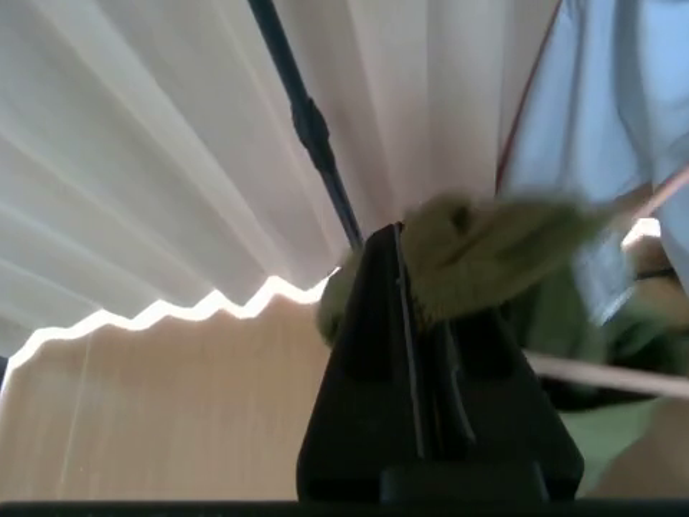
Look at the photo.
[request] The spot at (152, 374) — depth? No need to be exact.
[reply] It's roughly 1385 millimetres from the lens.
[request] The spot at (23, 151) — depth? No need to be exact.
[reply] It's roughly 757 millimetres from the lens.
[request] The spot at (682, 30) — depth? No need to be exact.
[reply] It's roughly 466 millimetres from the lens.
[request] The spot at (286, 348) — depth? No need to be exact.
[reply] It's roughly 1309 millimetres from the lens.
[request] The spot at (398, 119) — depth? No need to be exact.
[reply] It's roughly 755 millimetres from the lens.
[request] The spot at (392, 102) — depth? No need to be exact.
[reply] It's roughly 718 millimetres from the lens.
